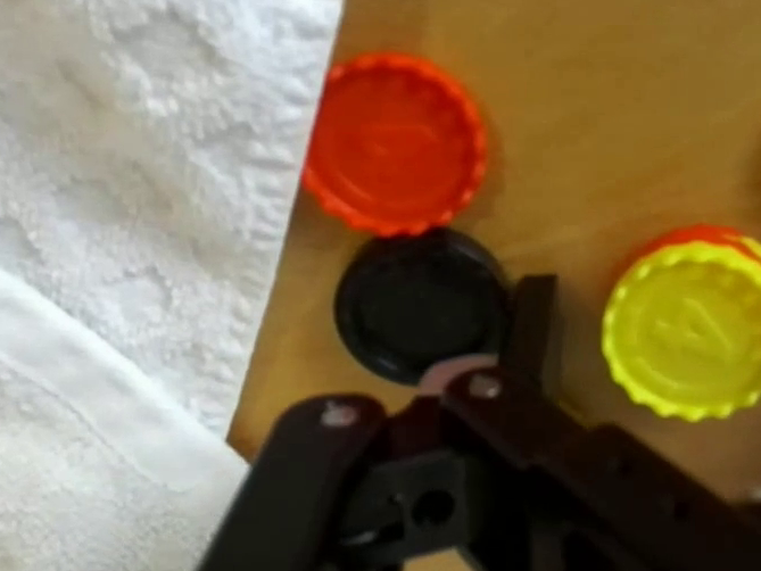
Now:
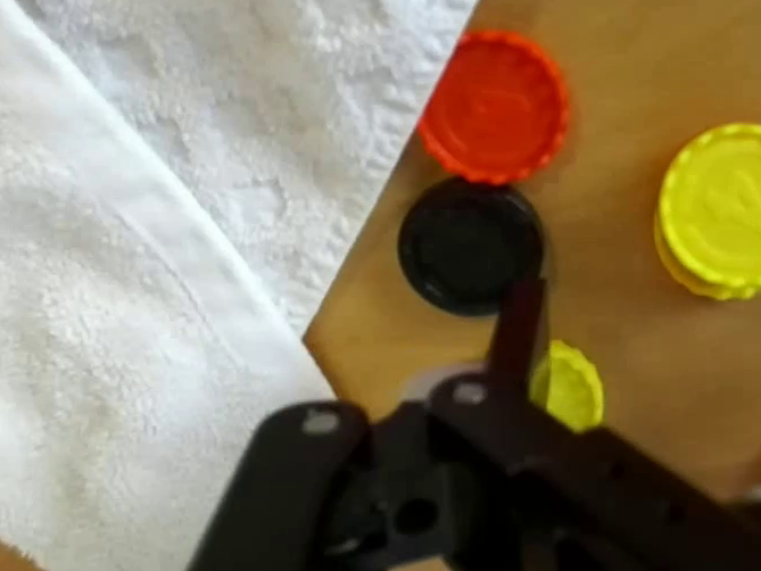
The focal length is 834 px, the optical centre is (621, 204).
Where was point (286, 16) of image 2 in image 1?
[103, 80]
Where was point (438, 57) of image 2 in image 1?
[305, 99]
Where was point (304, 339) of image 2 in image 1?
[228, 440]
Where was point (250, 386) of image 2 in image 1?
[174, 503]
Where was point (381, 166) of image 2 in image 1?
[269, 236]
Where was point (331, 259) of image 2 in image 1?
[238, 348]
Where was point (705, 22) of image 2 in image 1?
[627, 1]
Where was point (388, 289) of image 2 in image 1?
[320, 367]
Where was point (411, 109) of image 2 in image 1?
[288, 166]
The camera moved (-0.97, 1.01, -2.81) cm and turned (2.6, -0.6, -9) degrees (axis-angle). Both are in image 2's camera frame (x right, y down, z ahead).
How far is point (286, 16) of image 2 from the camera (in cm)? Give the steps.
In image 1: (103, 80)
Lens distortion: small
With the camera's turn undone = (103, 80) rotated by (-2.6, 0.6, 9) degrees = (141, 41)
Shift in x = 141 − 286 = -145 px
Pixels from centre = 141 − 621 = -480 px
Depth = (focal length × move right − pixels from centre × move ahead) / shift = (834 × (-0.97) − (-480) × (-2.81)) / (-145) = (-808.98 − 1348.8) / (-145) = -2157.78 / (-145) = 14.9 cm
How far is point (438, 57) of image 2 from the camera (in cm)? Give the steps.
In image 1: (305, 99)
Lens distortion: small
With the camera's turn undone = (305, 99) rotated by (-2.6, 0.6, 9) degrees = (334, 91)
Shift in x = 334 − 438 = -104 px
Pixels from centre = 334 − 621 = -287 px
Depth = (focal length × move right − pixels from centre × move ahead) / shift = (834 × (-0.97) − (-287) × (-2.81)) / (-104) = (-808.98 − 806.47) / (-104) = -1615.45 / (-104) = 15.5 cm
